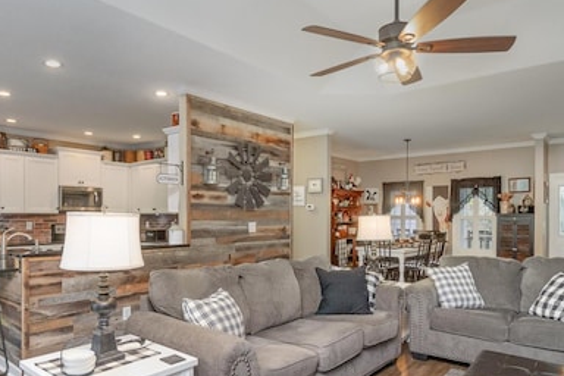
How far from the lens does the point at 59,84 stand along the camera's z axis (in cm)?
414

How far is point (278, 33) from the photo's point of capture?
3678mm

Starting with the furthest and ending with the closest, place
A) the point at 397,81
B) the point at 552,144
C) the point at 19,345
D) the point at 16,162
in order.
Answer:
the point at 552,144
the point at 16,162
the point at 19,345
the point at 397,81

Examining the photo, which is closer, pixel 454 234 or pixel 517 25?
pixel 517 25

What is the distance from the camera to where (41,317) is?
3058 millimetres

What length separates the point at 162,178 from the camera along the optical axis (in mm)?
4066

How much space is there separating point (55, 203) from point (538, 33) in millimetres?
6325

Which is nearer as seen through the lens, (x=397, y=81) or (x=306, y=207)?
(x=397, y=81)

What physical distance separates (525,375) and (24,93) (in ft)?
16.6

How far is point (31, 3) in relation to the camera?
2.63m

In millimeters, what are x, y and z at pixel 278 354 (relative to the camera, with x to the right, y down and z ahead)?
(-26, 1014, 2475)

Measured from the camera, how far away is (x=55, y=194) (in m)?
6.22

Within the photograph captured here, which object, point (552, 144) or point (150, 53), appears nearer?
point (150, 53)

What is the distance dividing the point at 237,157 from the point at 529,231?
5589mm

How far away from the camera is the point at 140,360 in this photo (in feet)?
6.56

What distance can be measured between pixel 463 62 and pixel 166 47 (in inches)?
109

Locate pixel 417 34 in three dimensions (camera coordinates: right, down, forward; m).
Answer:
(0.75, -0.85, 2.45)

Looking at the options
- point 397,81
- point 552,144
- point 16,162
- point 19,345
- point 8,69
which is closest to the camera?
point 397,81

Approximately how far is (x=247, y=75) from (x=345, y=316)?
2337 mm

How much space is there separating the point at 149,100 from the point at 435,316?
3.70 meters

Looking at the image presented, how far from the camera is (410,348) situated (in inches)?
152

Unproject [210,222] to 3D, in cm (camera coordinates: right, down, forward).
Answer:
(-76, 37, 437)

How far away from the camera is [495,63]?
404cm
